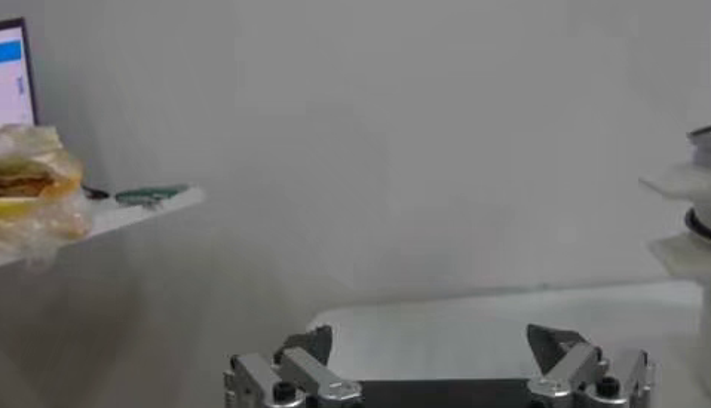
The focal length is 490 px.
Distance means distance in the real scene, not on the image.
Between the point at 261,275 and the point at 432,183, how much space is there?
306 millimetres

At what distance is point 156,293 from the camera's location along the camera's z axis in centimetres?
83.3

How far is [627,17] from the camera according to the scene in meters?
0.59

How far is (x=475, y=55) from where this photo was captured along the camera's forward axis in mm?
640

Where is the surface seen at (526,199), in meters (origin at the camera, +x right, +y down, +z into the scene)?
(0.237, -0.006, 0.658)

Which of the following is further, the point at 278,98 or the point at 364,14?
the point at 278,98

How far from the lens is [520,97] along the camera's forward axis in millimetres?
635

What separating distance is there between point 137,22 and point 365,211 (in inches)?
17.00

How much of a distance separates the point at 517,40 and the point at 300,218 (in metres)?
0.39

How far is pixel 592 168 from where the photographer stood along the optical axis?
0.63 metres

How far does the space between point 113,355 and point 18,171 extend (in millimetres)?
575

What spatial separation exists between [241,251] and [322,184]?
174 millimetres

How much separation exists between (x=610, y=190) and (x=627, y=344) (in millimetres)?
232

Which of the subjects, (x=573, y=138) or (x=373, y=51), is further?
(x=373, y=51)

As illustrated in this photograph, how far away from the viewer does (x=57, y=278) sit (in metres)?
0.88

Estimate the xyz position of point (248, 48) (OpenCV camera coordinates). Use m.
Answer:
(-0.149, -0.220, 0.715)

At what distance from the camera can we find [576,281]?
2.163 ft

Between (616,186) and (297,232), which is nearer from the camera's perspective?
(616,186)

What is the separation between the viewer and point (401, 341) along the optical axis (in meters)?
0.58

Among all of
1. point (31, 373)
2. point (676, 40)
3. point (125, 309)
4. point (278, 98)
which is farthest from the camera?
point (31, 373)

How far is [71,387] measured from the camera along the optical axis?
0.92m

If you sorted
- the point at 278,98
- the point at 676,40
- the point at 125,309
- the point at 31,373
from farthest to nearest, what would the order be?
the point at 31,373, the point at 125,309, the point at 278,98, the point at 676,40

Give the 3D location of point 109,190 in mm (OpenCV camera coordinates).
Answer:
(-389, -20, 816)
